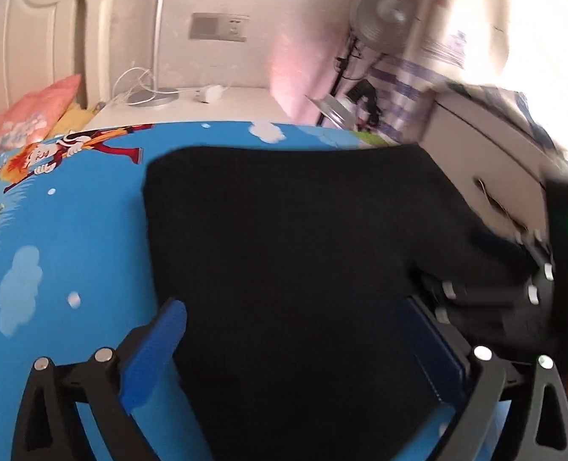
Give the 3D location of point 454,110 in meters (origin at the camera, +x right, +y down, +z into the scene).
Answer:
(0.296, -0.211, 0.354)

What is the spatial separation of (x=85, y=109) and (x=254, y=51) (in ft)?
1.85

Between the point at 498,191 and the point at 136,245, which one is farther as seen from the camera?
the point at 498,191

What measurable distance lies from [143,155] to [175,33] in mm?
551

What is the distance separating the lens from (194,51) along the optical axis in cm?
63.1

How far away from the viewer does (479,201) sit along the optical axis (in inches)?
13.22

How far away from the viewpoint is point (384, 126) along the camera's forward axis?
2.013 feet

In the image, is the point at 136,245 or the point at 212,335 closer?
the point at 212,335

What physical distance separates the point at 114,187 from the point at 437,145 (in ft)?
1.72

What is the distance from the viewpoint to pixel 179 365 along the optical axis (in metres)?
0.13

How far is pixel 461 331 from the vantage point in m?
0.12

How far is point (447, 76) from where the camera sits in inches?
17.13

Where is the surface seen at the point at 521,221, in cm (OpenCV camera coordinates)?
(33.9, -1.2, 26.1)

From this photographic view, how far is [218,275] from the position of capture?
0.16 metres

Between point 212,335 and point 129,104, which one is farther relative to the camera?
point 129,104

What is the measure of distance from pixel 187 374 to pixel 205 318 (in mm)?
36

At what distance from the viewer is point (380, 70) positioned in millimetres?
653
